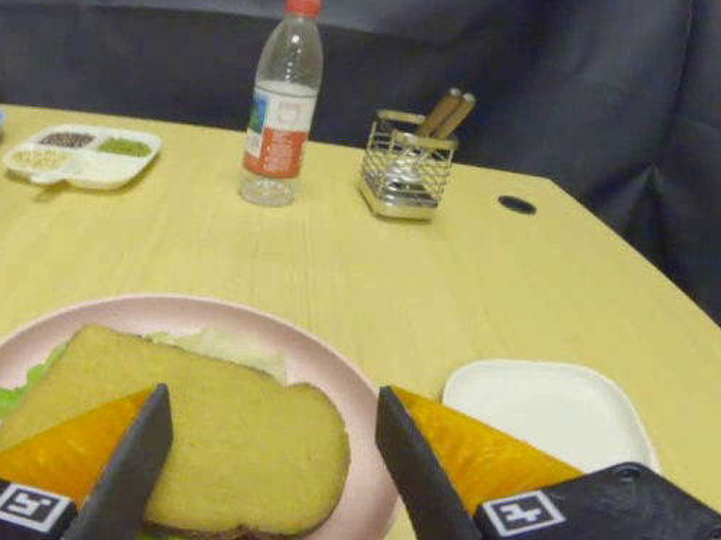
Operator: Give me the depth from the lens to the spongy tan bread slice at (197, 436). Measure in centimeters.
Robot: 15.0
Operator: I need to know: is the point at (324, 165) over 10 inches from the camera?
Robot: yes
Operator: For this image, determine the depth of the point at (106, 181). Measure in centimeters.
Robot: 39.8
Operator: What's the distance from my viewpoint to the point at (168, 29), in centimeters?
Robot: 61.5
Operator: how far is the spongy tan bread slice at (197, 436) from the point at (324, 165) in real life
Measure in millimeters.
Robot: 506
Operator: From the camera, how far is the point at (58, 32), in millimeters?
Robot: 559
